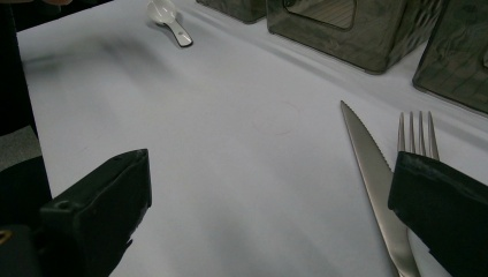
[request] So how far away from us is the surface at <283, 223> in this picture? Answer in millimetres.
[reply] 151
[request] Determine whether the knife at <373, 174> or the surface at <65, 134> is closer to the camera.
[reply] knife at <373, 174>
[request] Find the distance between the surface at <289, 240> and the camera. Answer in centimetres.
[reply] 14.4
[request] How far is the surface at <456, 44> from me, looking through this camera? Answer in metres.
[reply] 0.167
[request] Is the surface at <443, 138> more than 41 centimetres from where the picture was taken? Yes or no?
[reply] no
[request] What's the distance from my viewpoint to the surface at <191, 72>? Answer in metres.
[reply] 0.273
